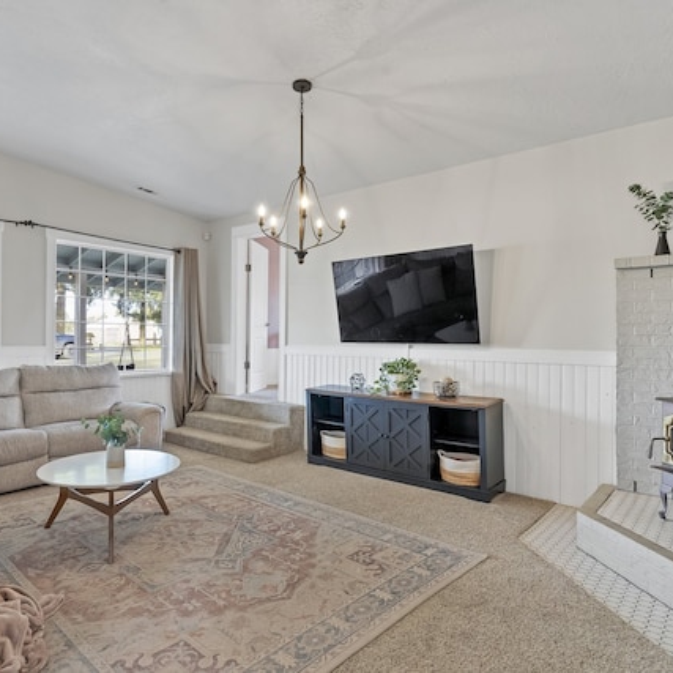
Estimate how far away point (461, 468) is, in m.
3.762
